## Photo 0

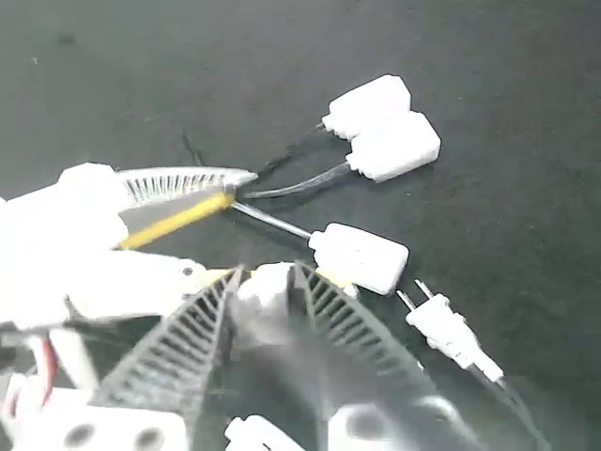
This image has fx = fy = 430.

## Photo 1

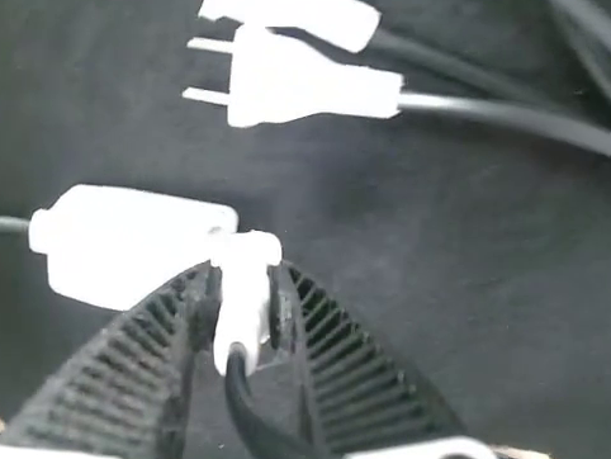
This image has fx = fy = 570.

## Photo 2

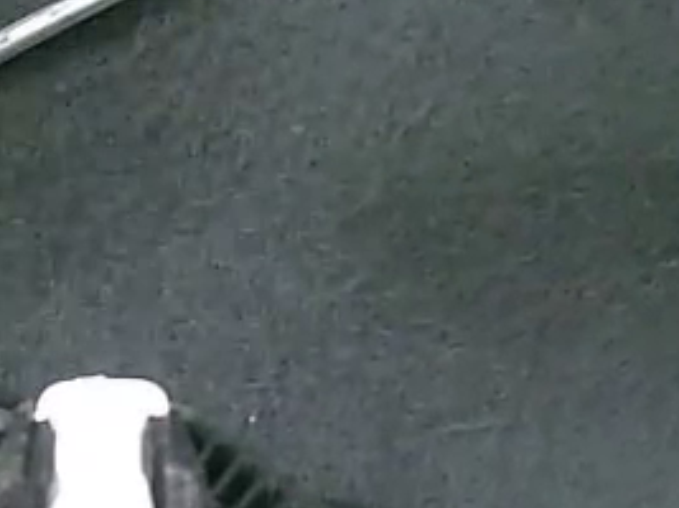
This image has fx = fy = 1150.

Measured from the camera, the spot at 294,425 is 0.197 m away.
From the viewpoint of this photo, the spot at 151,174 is 0.189 m away.
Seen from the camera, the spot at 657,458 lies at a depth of 0.204 m.
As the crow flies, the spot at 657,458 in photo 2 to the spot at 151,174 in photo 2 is 0.097 m.
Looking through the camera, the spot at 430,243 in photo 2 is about 0.195 m away.
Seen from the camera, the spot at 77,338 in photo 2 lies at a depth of 0.192 m.
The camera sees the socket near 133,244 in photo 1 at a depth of 0.156 m.
